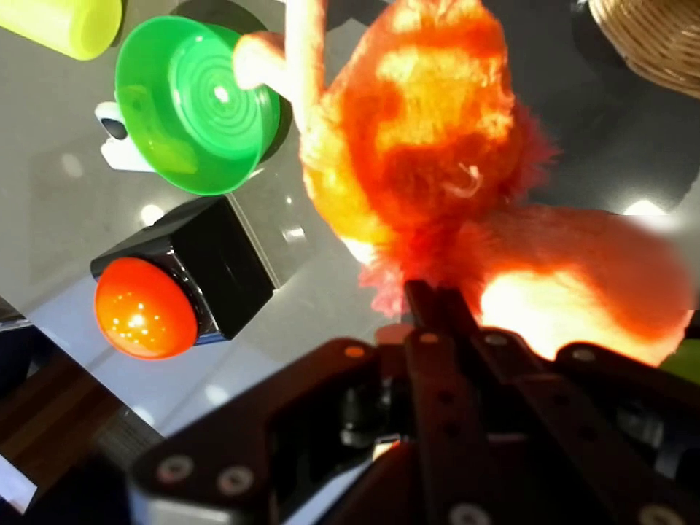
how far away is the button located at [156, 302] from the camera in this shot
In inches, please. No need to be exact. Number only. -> 15
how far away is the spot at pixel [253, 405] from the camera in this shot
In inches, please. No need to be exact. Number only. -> 4
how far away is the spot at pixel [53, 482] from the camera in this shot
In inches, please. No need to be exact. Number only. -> 85
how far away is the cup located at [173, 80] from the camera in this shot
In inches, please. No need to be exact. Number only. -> 16
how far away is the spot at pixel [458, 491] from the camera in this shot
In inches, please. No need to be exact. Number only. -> 3
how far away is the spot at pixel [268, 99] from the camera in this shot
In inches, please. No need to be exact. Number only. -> 14
